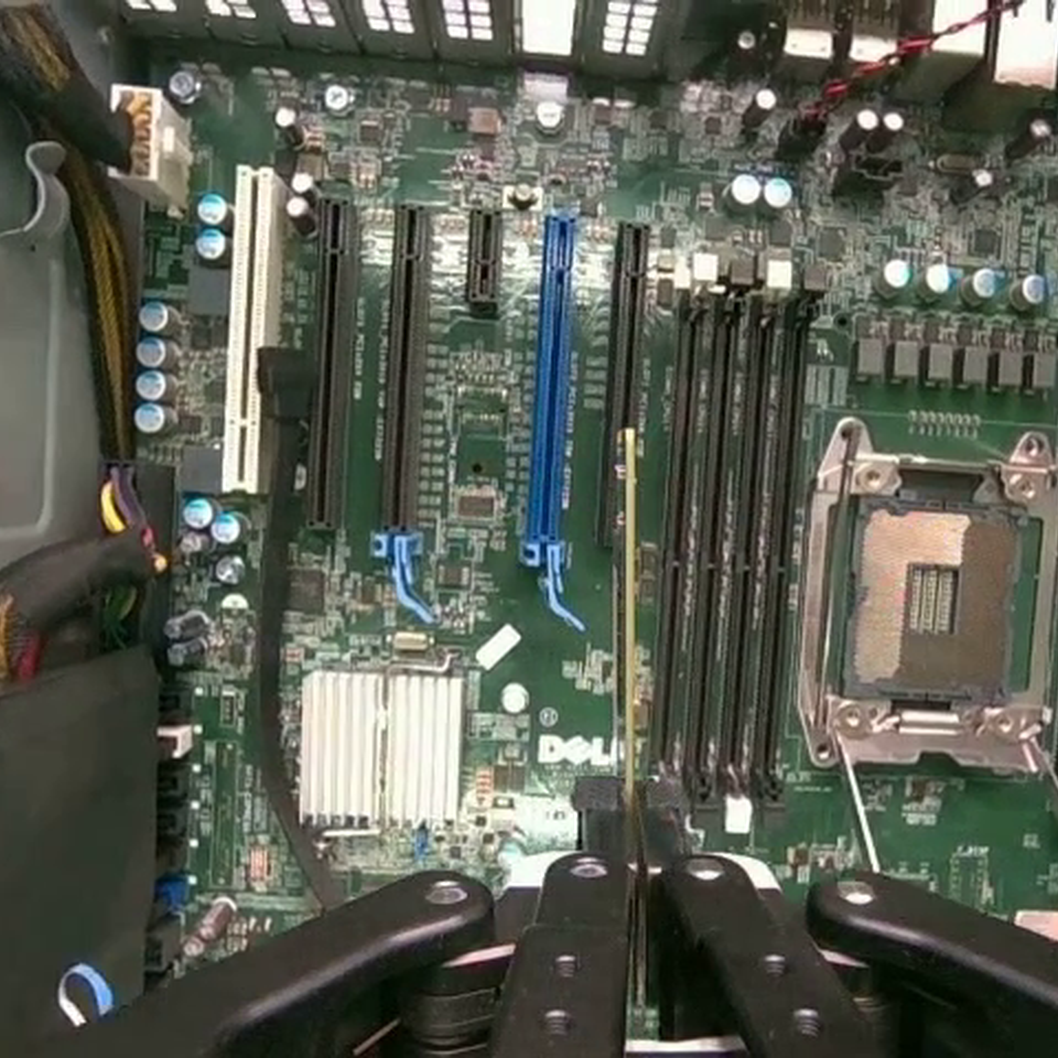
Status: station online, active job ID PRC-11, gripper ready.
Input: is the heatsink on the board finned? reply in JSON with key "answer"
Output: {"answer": "yes"}
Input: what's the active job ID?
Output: PRC-11
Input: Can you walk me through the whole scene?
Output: A robot gripper is positioned over a green Dell motherboard inside a computer case, holding a thin board edge-on between its jaws. The board has several expansion slots, including a white one and a blue one, plus a group of long black memory slots and a CPU socket in a metal frame on the right. A silver finned heatsink sits at lower left, and bundled cables run down the left side.
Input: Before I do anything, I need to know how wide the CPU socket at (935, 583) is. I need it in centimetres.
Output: 7.6 centimetres.
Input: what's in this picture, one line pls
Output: A black gripper holding a thin card over a computer motherboard in an open case.
